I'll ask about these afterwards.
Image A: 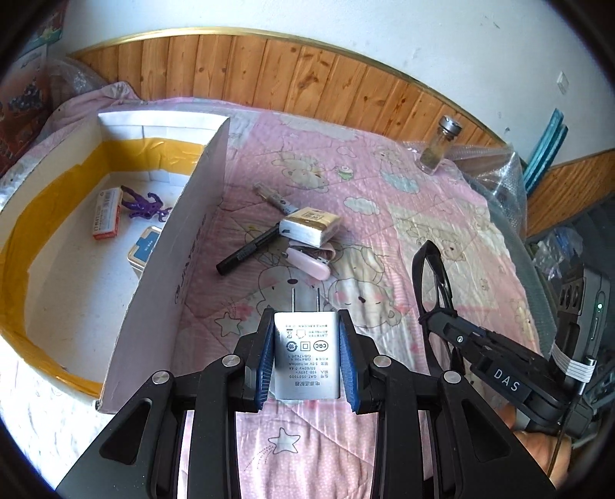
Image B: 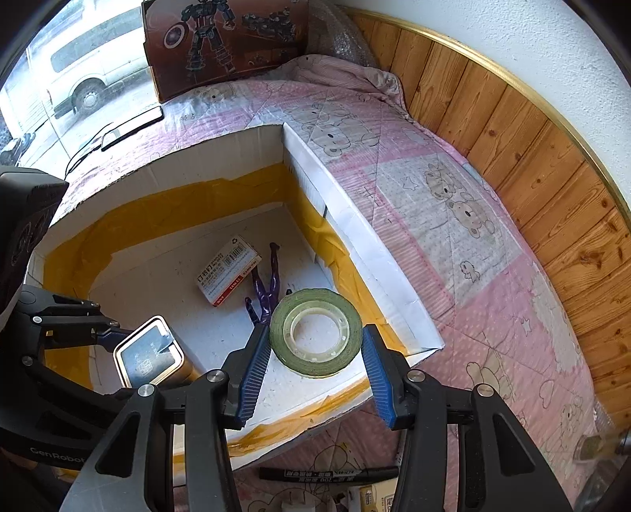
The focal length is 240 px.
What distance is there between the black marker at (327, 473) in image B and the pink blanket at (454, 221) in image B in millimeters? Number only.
366
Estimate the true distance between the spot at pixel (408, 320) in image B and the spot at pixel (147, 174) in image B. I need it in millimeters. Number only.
232
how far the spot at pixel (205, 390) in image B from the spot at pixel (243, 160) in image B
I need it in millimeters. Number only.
203
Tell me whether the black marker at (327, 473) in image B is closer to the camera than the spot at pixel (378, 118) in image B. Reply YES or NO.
YES
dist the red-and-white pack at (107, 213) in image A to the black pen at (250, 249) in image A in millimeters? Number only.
204
